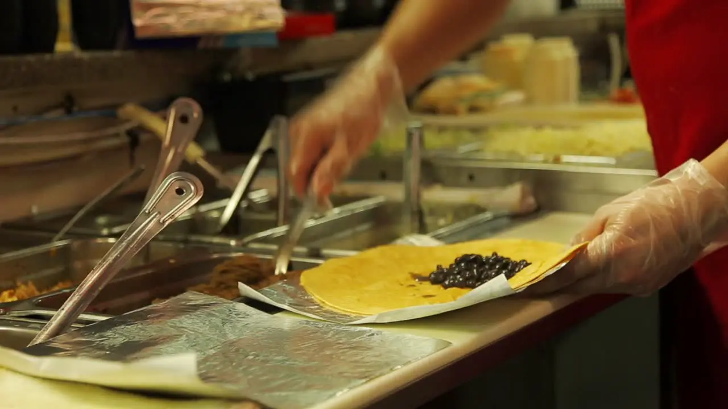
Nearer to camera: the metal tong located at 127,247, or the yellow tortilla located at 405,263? the metal tong
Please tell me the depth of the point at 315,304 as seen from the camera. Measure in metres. approximately 1.55 m
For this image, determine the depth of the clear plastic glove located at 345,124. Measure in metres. approximately 1.82 m
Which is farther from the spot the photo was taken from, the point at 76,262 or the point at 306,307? the point at 76,262
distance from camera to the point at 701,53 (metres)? approximately 1.79 m
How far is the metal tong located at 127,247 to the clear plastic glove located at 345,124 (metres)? approximately 0.42 m
